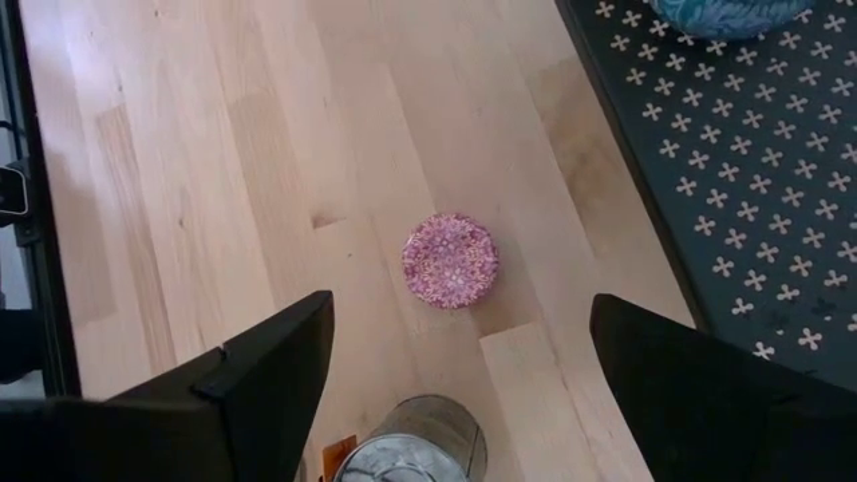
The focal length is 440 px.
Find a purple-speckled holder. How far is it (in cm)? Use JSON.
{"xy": [450, 260], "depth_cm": 27.6}
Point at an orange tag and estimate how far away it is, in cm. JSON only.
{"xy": [335, 454], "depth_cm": 23.7}
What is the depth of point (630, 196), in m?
0.297
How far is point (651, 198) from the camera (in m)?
0.167
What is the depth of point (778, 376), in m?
0.066
